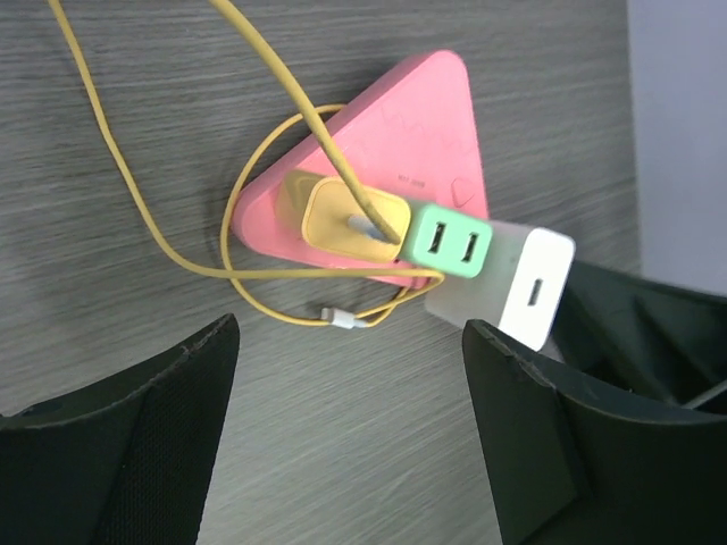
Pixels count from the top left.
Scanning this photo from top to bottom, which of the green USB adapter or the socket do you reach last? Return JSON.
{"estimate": "the green USB adapter"}

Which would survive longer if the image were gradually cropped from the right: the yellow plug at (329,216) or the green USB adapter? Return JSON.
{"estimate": "the yellow plug"}

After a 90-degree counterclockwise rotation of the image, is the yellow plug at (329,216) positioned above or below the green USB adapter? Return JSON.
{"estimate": "below"}

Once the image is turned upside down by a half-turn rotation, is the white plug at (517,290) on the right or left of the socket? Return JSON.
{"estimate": "left"}

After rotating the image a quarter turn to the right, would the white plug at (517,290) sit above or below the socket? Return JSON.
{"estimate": "below"}

